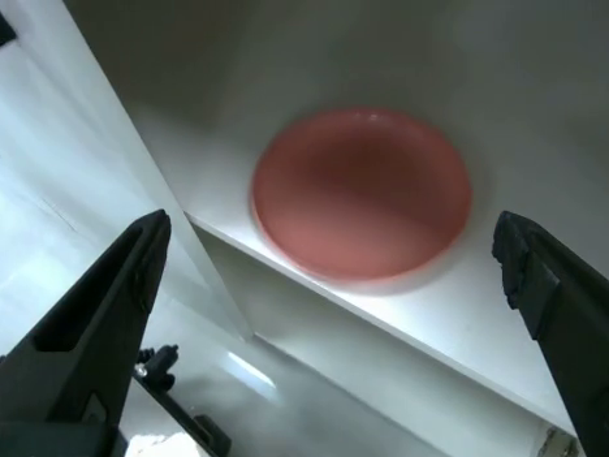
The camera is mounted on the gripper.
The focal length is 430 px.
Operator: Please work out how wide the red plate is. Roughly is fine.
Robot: 168 mm
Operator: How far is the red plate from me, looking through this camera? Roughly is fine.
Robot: 328 mm
